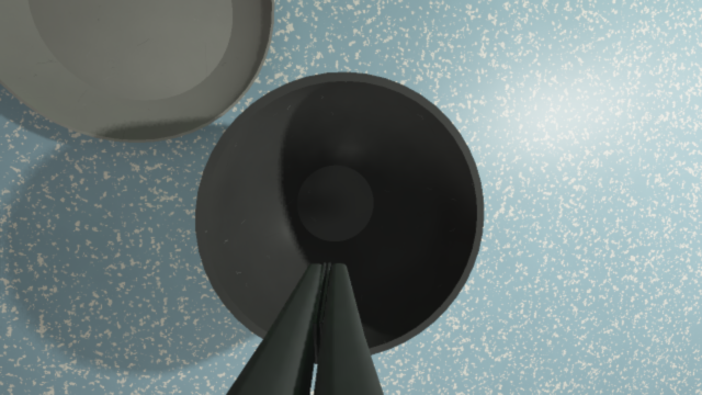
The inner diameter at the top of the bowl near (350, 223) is 0.15 m.
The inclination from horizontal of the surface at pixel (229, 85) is 23 deg.
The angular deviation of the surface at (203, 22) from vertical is 90 deg.
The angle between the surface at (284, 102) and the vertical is 5 deg.
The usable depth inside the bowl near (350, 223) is 0.08 m.
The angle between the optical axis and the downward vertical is 11 deg.
